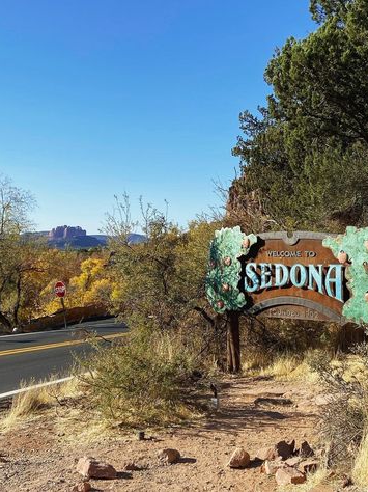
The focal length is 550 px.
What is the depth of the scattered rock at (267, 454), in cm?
475.4
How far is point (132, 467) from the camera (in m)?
4.84
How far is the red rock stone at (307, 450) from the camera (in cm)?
461.1
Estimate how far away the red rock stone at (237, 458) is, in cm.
466.4
